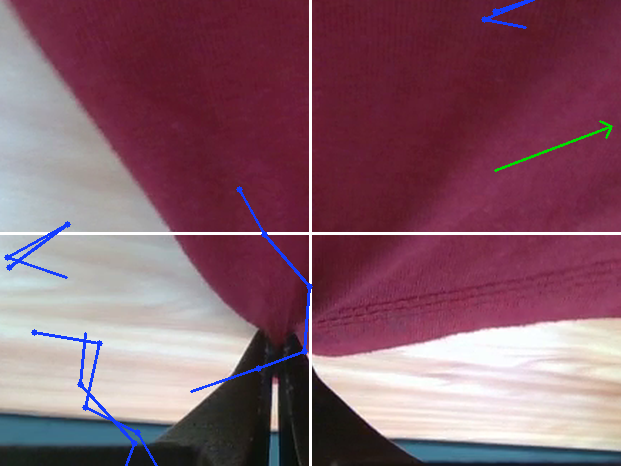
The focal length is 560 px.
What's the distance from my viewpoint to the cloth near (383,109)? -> 9.6 cm
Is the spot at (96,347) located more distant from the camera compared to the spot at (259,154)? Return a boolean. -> true
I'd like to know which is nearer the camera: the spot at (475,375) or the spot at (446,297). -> the spot at (446,297)
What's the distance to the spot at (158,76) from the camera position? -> 8.6 cm
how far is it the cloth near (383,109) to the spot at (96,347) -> 10.1 cm
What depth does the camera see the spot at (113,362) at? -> 15.4 cm
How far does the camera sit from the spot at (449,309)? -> 14.8 cm
